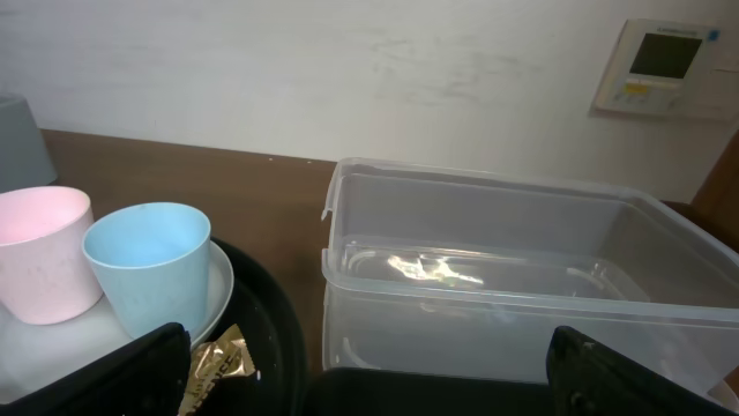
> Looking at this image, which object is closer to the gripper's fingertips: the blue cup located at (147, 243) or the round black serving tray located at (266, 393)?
the round black serving tray
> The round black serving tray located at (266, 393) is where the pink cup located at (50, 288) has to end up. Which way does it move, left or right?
right
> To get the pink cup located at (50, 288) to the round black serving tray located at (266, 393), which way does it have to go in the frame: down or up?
down
